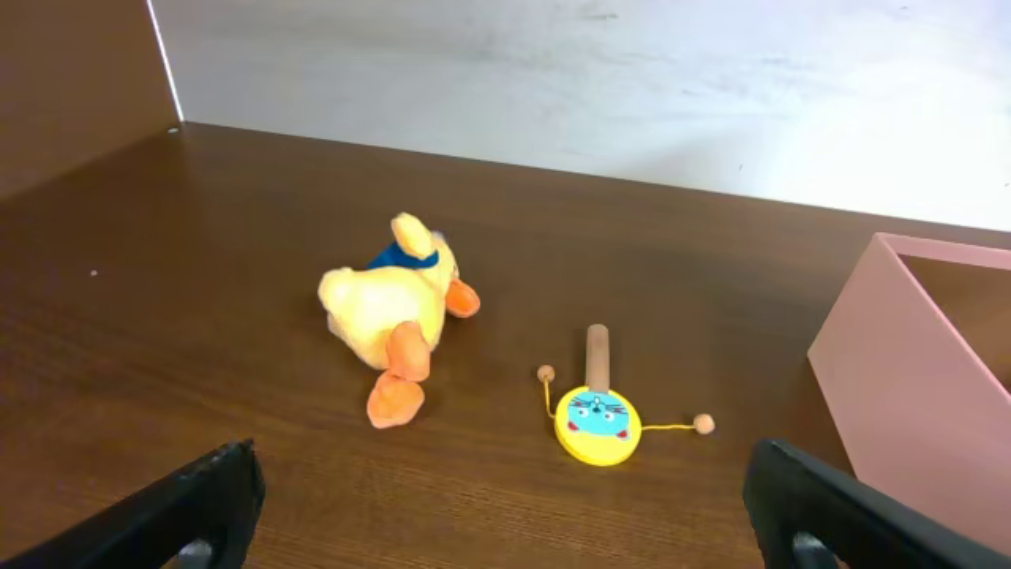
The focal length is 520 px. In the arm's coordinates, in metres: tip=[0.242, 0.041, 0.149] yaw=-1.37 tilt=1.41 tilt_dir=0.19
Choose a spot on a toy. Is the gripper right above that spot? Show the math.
Toy: pixel (387, 301)
Going straight down, the gripper lands: below the image
Error right in the image: about -0.063 m
Error up in the image: about 0.185 m
Image right, in the arm's axes = (cos(yaw), sin(yaw)) = (cos(-1.37), sin(-1.37)) = (0.199, -0.980)
Image up, in the arm's axes = (-sin(yaw), cos(yaw)) = (0.980, 0.199)
Move = error right * image right + error up * image up = -0.063 * (0.199, -0.980) + 0.185 * (0.980, 0.199) = (0.169, 0.099) m
New position = tip + move = (0.242, 0.041) + (0.169, 0.099) = (0.411, 0.140) m
Distance to move = sqrt(0.169^2 + 0.099^2) = 0.196 m
Lined up (within 0.02 m)? 0.196 >= 0.02, so no
